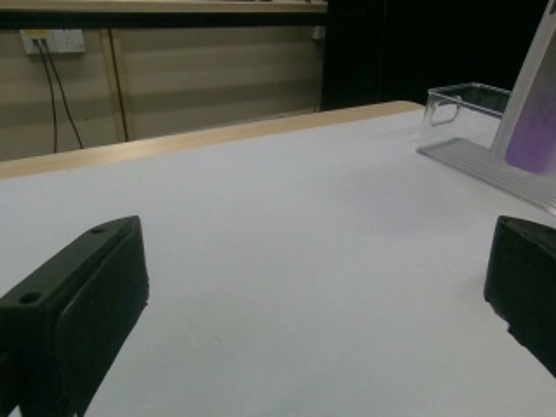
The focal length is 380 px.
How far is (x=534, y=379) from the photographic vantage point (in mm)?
200

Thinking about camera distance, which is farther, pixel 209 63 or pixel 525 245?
pixel 209 63

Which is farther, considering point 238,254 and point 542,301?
point 238,254

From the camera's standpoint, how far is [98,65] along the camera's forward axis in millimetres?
1295

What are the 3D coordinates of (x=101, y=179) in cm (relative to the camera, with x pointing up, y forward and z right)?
(2.7, 35.2, -16.6)

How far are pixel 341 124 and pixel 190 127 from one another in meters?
1.227

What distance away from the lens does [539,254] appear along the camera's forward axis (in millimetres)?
79

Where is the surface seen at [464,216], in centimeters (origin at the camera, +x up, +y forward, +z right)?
(-0.7, 33.8, 16.7)

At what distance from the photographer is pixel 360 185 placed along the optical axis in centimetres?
37.5

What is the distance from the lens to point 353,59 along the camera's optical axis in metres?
1.407

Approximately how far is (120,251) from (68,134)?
1.464 m

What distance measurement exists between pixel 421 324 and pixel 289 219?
0.132 meters

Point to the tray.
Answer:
[471, 99]

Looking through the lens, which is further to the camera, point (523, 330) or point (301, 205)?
point (301, 205)

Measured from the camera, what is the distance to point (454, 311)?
238 millimetres

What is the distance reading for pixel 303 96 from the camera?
6.330 feet

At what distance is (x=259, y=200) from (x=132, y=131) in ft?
4.298

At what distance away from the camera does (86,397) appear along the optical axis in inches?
2.67
